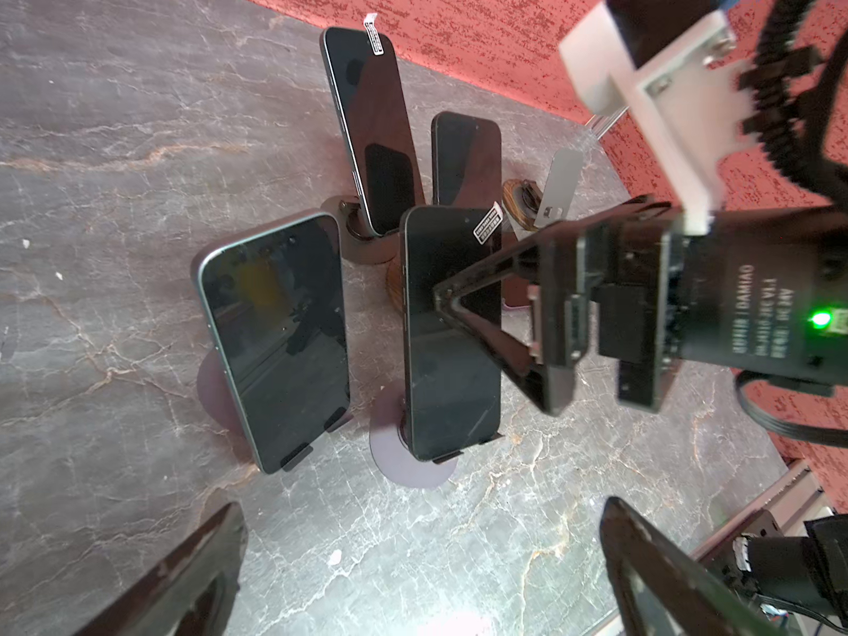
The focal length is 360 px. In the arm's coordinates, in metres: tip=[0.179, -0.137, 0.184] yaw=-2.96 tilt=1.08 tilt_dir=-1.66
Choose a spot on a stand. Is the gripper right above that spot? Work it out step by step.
Stand: pixel (414, 473)
Going straight down, the gripper lands at: (298, 540)
Offset right in the image ~ 0.083 m
Offset up in the image ~ 0.043 m
Image right, in the arm's axes = (cos(yaw), sin(yaw)) = (cos(-2.96), sin(-2.96)) = (-0.984, -0.181)
Image up, in the arm's axes = (-sin(yaw), cos(yaw)) = (0.181, -0.984)
Move = offset right * image right + offset up * image up = 0.083 * (-0.984, -0.181) + 0.043 * (0.181, -0.984) = (-0.074, -0.057) m
New position = tip + move = (0.179, -0.137) + (-0.074, -0.057) = (0.105, -0.194) m
Length of the move = sqrt((-0.074)**2 + (-0.057)**2) = 0.093 m
Lined up (within 0.02 m)? 0.093 >= 0.02, so no
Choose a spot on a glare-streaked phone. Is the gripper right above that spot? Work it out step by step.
Glare-streaked phone: pixel (266, 276)
Going straight down, the gripper lands at: (298, 540)
Offset right in the image ~ -0.052 m
Offset up in the image ~ 0.093 m
Image right, in the arm's axes = (cos(yaw), sin(yaw)) = (cos(-2.96), sin(-2.96)) = (-0.984, -0.181)
Image up, in the arm's axes = (-sin(yaw), cos(yaw)) = (0.181, -0.984)
Move = offset right * image right + offset up * image up = -0.052 * (-0.984, -0.181) + 0.093 * (0.181, -0.984) = (0.068, -0.082) m
New position = tip + move = (0.179, -0.137) + (0.068, -0.082) = (0.247, -0.219) m
Length of the move = sqrt(0.068**2 + (-0.082)**2) = 0.107 m
Lined up (within 0.02 m)? 0.107 >= 0.02, so no
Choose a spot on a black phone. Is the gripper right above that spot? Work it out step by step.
Black phone: pixel (365, 82)
Going straight down, the gripper lands at: (298, 540)
Offset right in the image ~ -0.017 m, ignoring height (the point only appears right of the landing spot because of the viewpoint)
Offset up in the image ~ 0.294 m
Image right, in the arm's axes = (cos(yaw), sin(yaw)) = (cos(-2.96), sin(-2.96)) = (-0.984, -0.181)
Image up, in the arm's axes = (-sin(yaw), cos(yaw)) = (0.181, -0.984)
Move = offset right * image right + offset up * image up = -0.017 * (-0.984, -0.181) + 0.294 * (0.181, -0.984) = (0.070, -0.286) m
New position = tip + move = (0.179, -0.137) + (0.070, -0.286) = (0.249, -0.423) m
Length of the move = sqrt(0.070**2 + (-0.286)**2) = 0.294 m
Lined up (within 0.02 m)? 0.294 >= 0.02, so no
